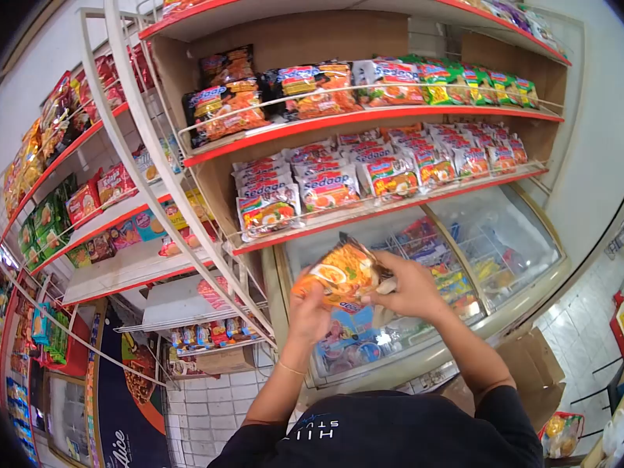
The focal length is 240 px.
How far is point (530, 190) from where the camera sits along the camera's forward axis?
2.398ft

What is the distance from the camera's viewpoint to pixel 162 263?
0.707m

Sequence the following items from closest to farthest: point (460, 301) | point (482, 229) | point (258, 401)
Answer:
point (258, 401), point (460, 301), point (482, 229)

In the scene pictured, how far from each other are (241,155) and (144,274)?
548mm

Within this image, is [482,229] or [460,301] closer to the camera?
[460,301]

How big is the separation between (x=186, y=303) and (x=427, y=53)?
137.6 cm

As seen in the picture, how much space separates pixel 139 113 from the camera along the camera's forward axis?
0.231 meters

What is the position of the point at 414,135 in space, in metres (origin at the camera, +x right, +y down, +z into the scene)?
(0.323, -0.317, 0.666)

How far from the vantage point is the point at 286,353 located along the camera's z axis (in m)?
0.332

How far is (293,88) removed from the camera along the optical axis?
353 mm

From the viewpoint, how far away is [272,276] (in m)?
0.679

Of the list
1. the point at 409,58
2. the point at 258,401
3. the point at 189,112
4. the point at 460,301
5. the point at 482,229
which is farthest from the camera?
the point at 482,229

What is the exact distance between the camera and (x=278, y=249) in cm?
74.5

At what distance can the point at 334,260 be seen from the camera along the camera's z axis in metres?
0.309

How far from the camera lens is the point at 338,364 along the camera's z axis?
2.521ft

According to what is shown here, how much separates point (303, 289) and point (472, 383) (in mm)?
318

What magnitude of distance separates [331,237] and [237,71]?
0.664 meters

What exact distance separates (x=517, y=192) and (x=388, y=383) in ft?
3.290

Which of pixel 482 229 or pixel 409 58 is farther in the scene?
pixel 482 229

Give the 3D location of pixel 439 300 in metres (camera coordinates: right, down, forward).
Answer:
(0.168, 0.087, 0.276)

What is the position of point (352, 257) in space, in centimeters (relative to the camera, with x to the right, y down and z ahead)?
(5.1, 2.9, 29.9)

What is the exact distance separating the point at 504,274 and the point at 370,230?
63.0 cm
